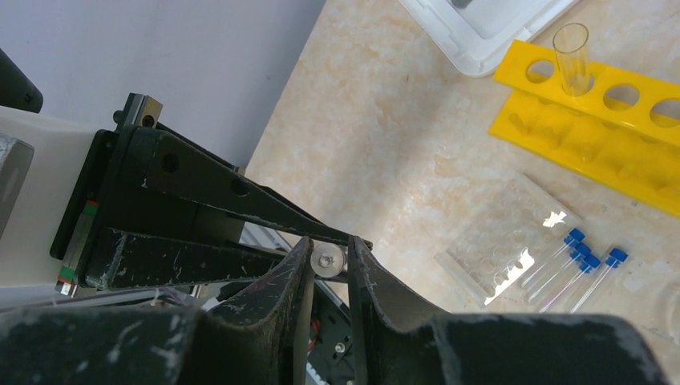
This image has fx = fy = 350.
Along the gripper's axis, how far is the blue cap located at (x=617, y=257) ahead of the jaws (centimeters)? About 8.2 centimeters
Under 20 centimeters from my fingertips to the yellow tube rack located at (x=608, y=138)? No
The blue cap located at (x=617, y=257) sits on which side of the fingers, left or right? Right
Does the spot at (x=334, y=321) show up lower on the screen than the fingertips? Yes
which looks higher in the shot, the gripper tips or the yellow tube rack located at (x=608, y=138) The yellow tube rack located at (x=608, y=138)
